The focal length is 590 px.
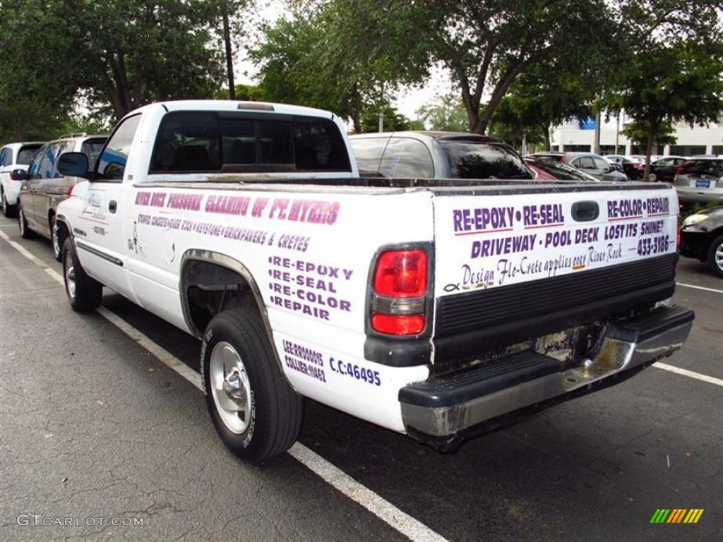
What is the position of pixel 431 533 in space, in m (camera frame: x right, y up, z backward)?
(0.32, -1.20, -2.69)

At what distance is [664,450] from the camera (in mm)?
3490

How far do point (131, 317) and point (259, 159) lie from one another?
246 centimetres

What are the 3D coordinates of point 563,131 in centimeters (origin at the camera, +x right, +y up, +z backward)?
(2399, 1654, -6969)

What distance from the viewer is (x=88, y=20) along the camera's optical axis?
16.0m

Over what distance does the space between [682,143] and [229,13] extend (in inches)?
2290

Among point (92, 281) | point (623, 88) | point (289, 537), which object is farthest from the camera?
point (623, 88)

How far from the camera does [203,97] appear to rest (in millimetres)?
19938

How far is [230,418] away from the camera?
3445mm

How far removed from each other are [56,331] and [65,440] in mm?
2462

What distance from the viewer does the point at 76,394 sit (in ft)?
13.9

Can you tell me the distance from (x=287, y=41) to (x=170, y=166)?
22.9m

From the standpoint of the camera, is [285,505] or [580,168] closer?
[285,505]

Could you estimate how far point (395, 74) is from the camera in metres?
14.6

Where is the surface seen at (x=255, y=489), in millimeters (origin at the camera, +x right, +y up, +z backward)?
(-552, -1134, -3051)

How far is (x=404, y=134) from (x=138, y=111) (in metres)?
3.74

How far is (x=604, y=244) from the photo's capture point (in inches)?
118

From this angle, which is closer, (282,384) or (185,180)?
(282,384)

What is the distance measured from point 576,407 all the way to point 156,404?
9.57 feet

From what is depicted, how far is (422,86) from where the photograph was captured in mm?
16094

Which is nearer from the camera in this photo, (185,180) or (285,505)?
(285,505)

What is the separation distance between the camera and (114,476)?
3.17 m

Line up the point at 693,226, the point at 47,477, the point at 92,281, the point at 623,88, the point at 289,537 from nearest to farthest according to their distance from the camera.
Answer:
the point at 289,537, the point at 47,477, the point at 92,281, the point at 693,226, the point at 623,88
